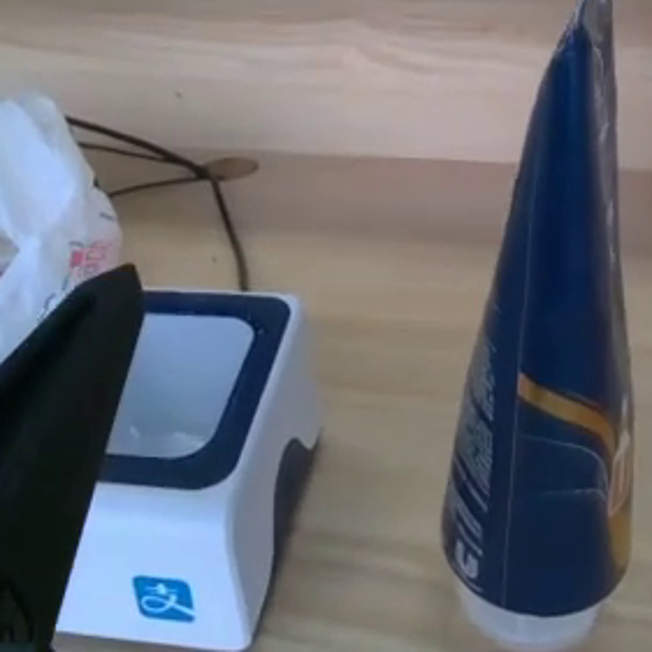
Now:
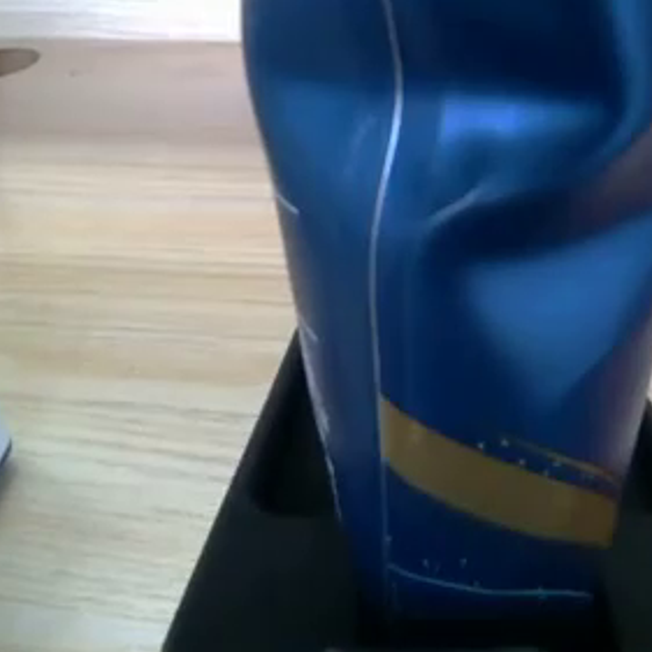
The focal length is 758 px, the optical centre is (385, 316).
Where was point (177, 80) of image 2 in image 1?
[366, 187]
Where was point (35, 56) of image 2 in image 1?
[255, 165]
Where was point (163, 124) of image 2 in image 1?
[363, 220]
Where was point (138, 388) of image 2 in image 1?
[386, 396]
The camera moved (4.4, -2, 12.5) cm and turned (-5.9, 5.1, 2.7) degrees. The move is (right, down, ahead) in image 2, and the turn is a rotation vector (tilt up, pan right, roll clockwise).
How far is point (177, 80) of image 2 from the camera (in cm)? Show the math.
Same point in image 1: (366, 187)
Lens distortion: small
Corrected for the turn = (366, 187) rotated by (5.9, -5.1, -2.7) degrees = (289, 106)
Disparity in x = 289 − 177 = 112 px
Pixels from centre = 289 − 385 = -96 px
Depth = (focal length × move right − pixels from centre × move ahead) / disparity = (758 × 4.4 − (-96) × 12.5) / 112 = (3335.2 − (-1200)) / 112 = 4535.2 / 112 = 40.5 cm
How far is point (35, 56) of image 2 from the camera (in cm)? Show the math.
Same point in image 1: (255, 165)
Lens distortion: small
Corrected for the turn = (255, 165) rotated by (5.9, -5.1, -2.7) degrees = (171, 86)
Disparity in x = 171 − 35 = 136 px
Pixels from centre = 171 − 385 = -214 px
Depth = (focal length × move right − pixels from centre × move ahead) / disparity = (758 × 4.4 − (-214) × 12.5) / 136 = (3335.2 − (-2675)) / 136 = 6010.2 / 136 = 44.2 cm
